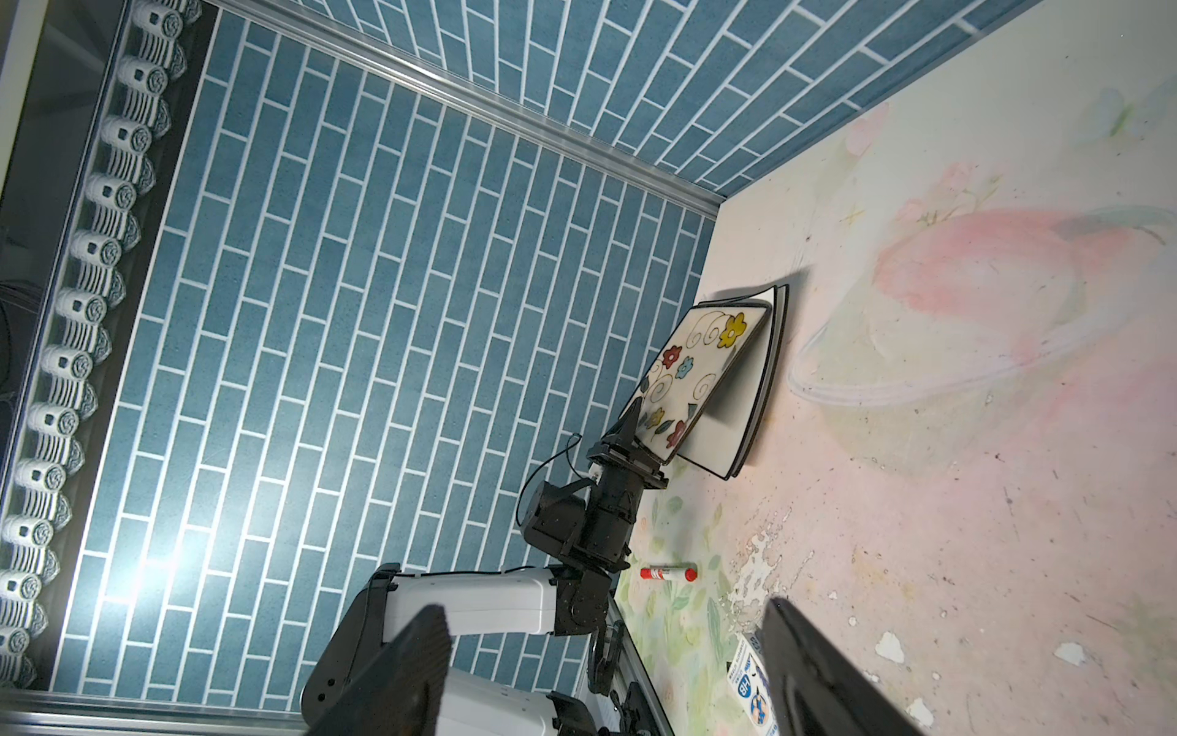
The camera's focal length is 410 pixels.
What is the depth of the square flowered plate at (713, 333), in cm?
50.2
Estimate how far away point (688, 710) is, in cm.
48.9
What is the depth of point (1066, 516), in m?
0.227
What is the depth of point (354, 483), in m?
0.699
